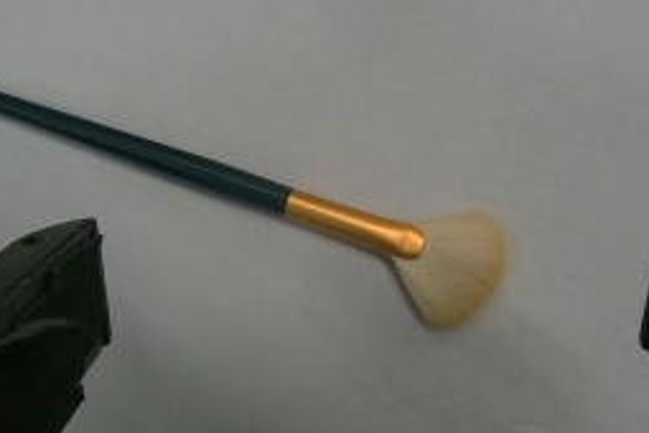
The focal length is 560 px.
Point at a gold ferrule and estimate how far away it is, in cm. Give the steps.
Location: (393, 238)
Edges: (286, 205), (422, 246)
Size in pixels = sqrt((422 - 286)^2 + (246 - 205)^2) = 142 px
Actual size: about 3.5 cm
Distance from the camera = focal length * actual size / size in pixels = 560 * 3.5 / 142 = 13.8 cm
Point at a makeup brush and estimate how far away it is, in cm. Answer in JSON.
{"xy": [446, 250], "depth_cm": 13.6}
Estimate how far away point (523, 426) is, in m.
0.135
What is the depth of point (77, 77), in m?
0.155
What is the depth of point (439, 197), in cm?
14.6
